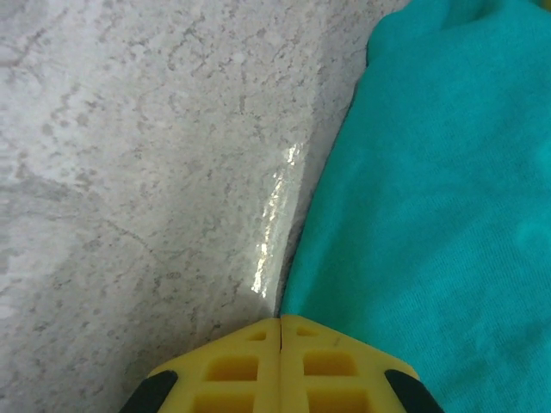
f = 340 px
- Estimate the distance from the camera to point (x=54, y=95). Measure in mm. Just the number.
= 67
- Give me the difference in range between point (x=217, y=261) and point (x=15, y=171), the first being farther. Measure in mm. Just the number.
= 22
- Find the difference in distance from the camera, point (x=524, y=332) versus point (x=198, y=360). Measure in mm. Just the number.
= 23
- I'd like the distance from the camera to point (x=434, y=187). Measure in mm. Just the number.
= 98
- Find the depth of point (x=25, y=150). Measure in mm. Just the number.
= 65
- Let me check the distance from point (x=434, y=187) to point (x=25, y=150). Measure in mm. Just the number.
= 101
